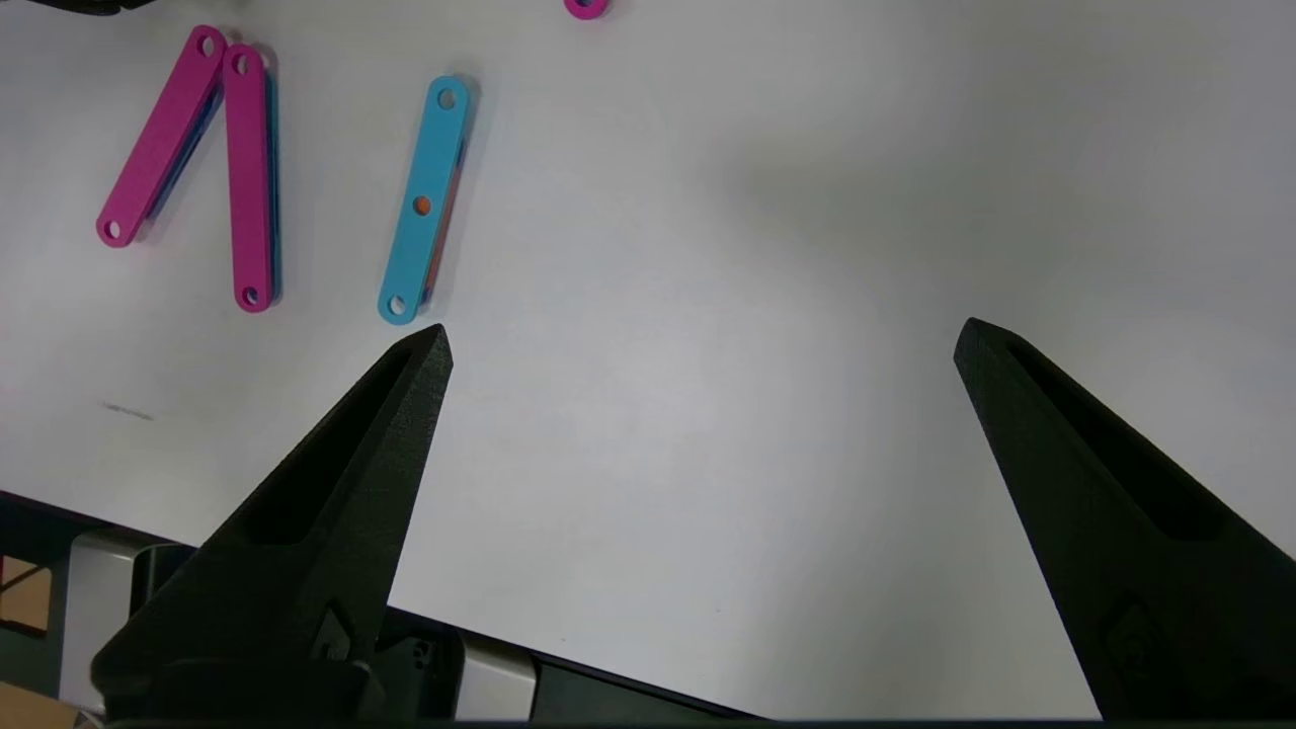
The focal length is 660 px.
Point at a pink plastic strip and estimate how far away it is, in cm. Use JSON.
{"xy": [245, 67], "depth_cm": 32.1}
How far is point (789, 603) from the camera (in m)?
0.33
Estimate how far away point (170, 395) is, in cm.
37.4
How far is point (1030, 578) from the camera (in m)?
0.31
